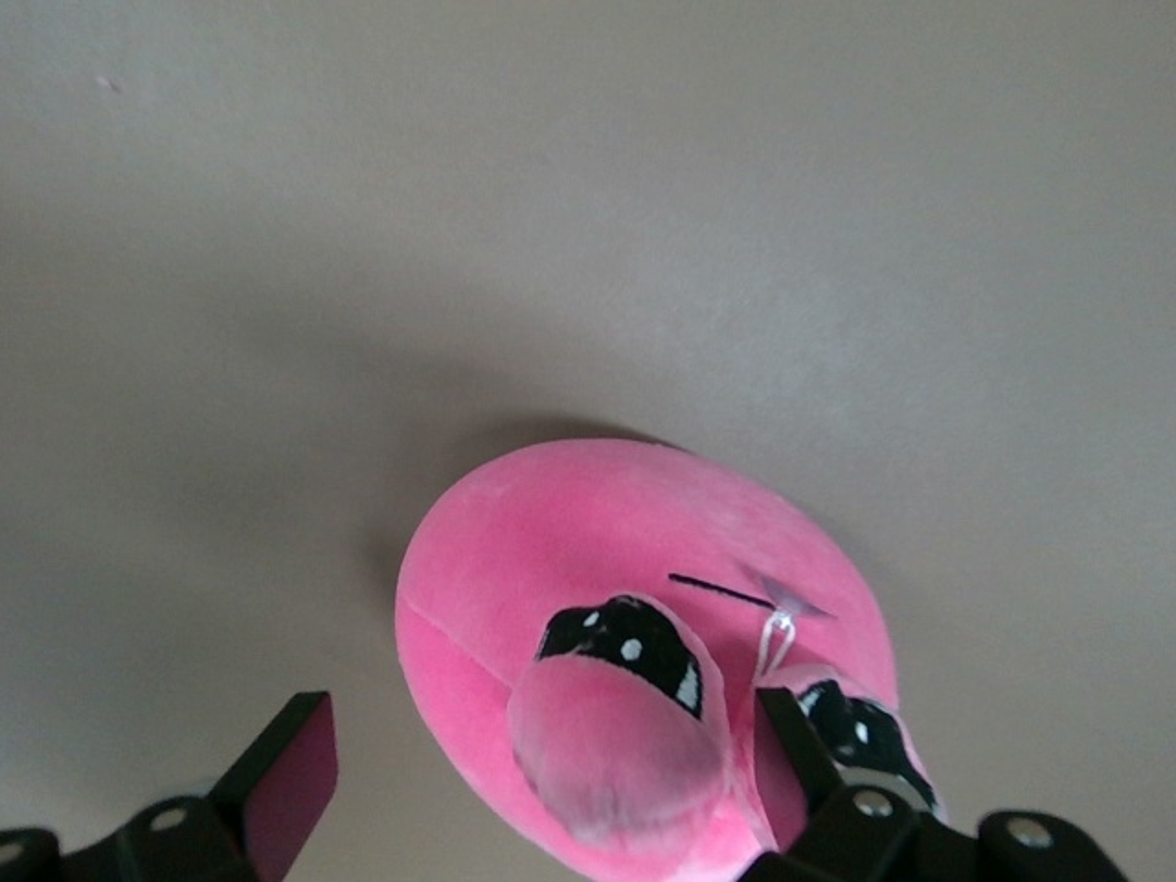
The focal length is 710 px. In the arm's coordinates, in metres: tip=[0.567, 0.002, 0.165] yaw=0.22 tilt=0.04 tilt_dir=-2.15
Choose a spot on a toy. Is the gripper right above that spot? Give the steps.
Toy: pixel (565, 693)
Where the gripper would land: (545, 702)
Gap right in the picture ≈ 0.006 m
Gap up in the picture ≈ 0.010 m
Picture right, in the arm's axes = (cos(yaw), sin(yaw)) = (cos(0.22), sin(0.22)) = (0.976, 0.218)
Picture up, in the arm's axes = (-sin(yaw), cos(yaw)) = (-0.218, 0.976)
Move = gap right · picture right + gap up · picture up = 0.006 · (0.976, 0.218) + 0.010 · (-0.218, 0.976) = (0.004, 0.011) m
New position = tip + move = (0.567, 0.002) + (0.004, 0.011) = (0.571, 0.013) m
Distance to move = √(0.004² + 0.011²) = 0.012 m
Lined up (within 0.02 m)? 0.012 < 0.02, so yes
